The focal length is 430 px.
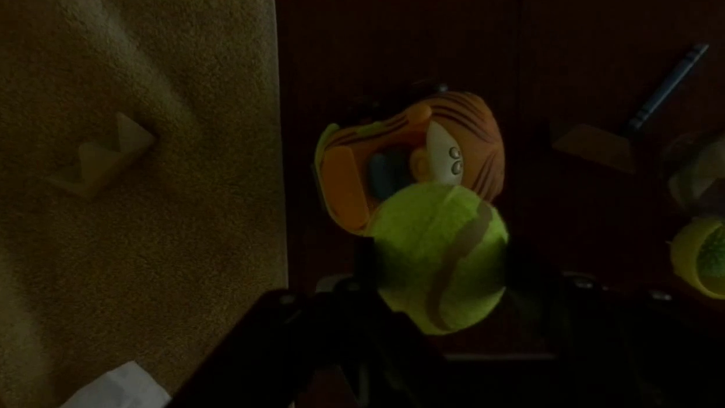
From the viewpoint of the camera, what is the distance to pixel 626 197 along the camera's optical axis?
320mm

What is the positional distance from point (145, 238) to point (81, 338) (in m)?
0.085

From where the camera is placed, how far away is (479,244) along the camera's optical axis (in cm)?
16.2

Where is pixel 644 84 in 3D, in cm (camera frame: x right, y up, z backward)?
(20.3, 8.6, -30.6)

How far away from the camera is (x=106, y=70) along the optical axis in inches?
10.49

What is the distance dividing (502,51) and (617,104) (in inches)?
3.71

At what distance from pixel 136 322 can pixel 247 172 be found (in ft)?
0.432

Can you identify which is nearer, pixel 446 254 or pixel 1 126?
pixel 446 254

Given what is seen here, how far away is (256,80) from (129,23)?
3.26 inches

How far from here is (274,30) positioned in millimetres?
280

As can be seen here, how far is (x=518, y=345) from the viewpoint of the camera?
336 mm

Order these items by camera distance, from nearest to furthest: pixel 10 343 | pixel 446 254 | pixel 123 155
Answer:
pixel 446 254 < pixel 123 155 < pixel 10 343

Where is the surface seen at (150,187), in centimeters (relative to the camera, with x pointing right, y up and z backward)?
(-14.0, 1.1, -28.3)

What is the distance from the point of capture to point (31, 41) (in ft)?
0.857

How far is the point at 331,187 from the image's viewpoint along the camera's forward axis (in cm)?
24.6

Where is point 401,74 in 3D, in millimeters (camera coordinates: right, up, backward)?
(27, 89, -293)

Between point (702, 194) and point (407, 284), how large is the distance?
26.3 cm

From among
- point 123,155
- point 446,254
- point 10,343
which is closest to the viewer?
point 446,254

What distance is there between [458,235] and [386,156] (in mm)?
101

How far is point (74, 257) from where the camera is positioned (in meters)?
0.288

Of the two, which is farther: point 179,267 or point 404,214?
point 179,267

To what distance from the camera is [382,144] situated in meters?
0.250

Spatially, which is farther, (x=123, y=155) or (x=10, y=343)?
(x=10, y=343)
